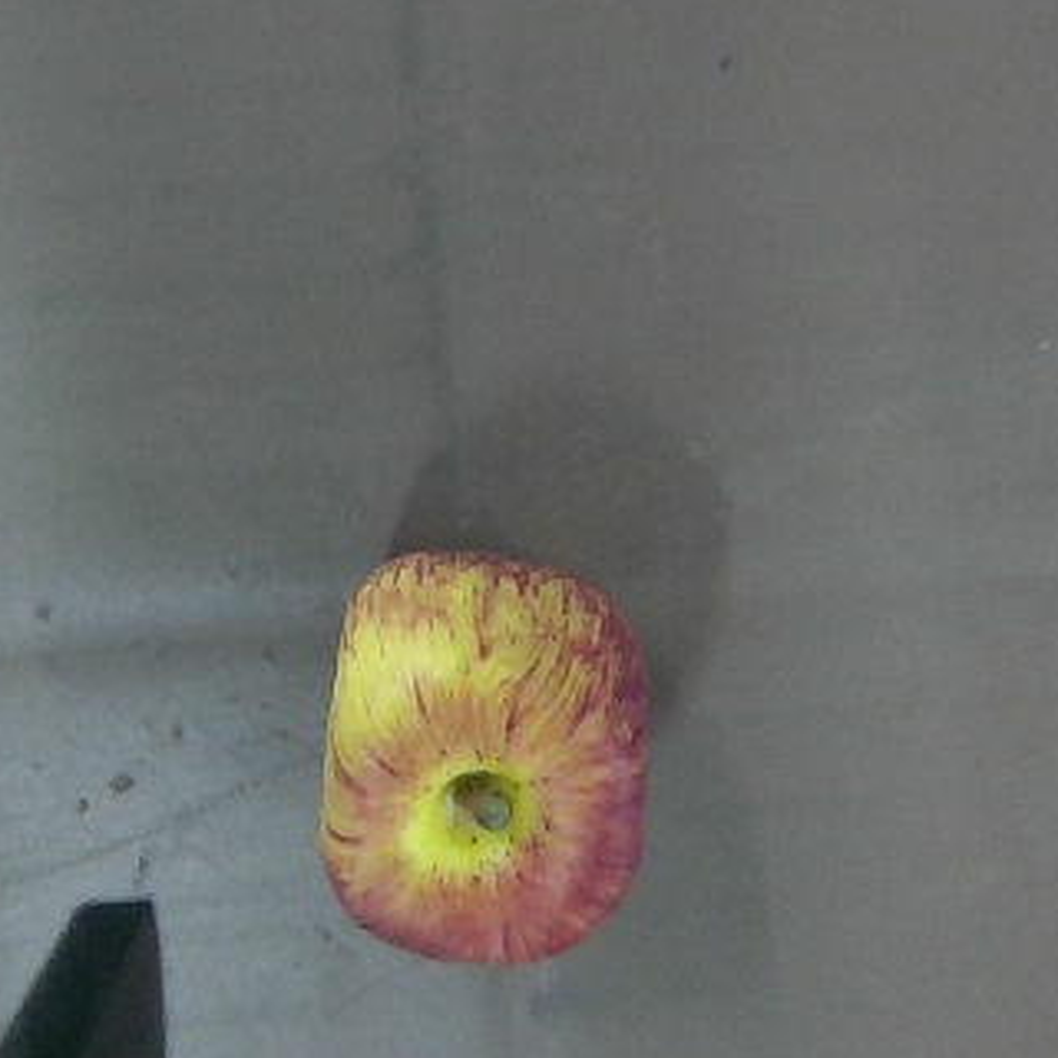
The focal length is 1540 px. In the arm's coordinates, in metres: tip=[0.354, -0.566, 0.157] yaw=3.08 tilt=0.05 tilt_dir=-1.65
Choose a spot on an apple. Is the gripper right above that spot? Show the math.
Apple: at (481, 834)
Going straight down, the gripper lands at: (582, 697)
Offset right in the picture ≈ -0.018 m
Offset up in the picture ≈ -0.023 m
Picture right, in the arm's axes = (cos(yaw), sin(yaw)) = (cos(3.08), sin(3.08)) = (-0.998, 0.062)
Picture up, in the arm's axes = (-sin(yaw), cos(yaw)) = (-0.062, -0.998)
Move = offset right × picture right + offset up × picture up = -0.018 × (-0.998, 0.062) + (-0.023) × (-0.062, -0.998) = (0.019, 0.022) m
New position = tip + move = (0.354, -0.566) + (0.019, 0.022) = (0.373, -0.544) m
Length of the move = √(0.019² + 0.022²) = 0.029 m
Lined up (within 0.02 m)? 0.029 ≥ 0.02, so no
